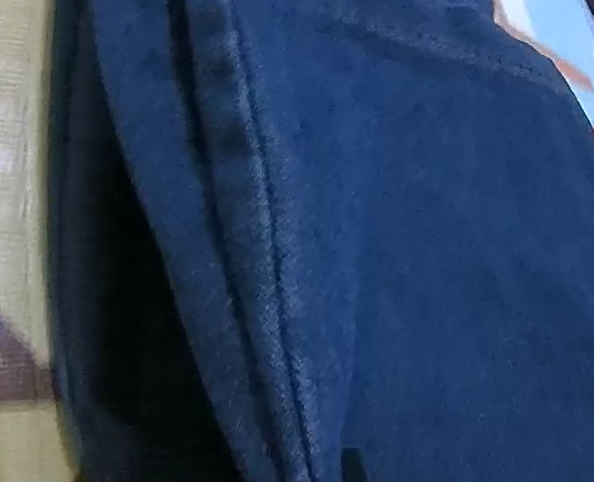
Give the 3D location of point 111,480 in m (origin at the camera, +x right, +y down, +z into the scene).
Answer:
(-0.048, 0.060, 0.145)

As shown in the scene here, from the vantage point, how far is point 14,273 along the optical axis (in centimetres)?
16.0

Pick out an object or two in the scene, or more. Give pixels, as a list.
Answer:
- blue jeans (396, 159)

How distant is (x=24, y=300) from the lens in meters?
0.159

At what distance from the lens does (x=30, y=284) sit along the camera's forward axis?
0.531 ft

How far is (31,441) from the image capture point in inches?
5.84

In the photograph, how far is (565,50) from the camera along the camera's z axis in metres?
0.558

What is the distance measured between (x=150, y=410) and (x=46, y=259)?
0.053m

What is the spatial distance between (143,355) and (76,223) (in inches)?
1.62

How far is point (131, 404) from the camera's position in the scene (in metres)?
0.153

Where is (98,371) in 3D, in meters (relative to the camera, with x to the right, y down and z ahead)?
(-0.052, 0.034, 0.155)

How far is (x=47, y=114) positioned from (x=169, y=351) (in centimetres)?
8.4

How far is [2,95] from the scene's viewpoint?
17.1cm

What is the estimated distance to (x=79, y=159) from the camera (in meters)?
0.169
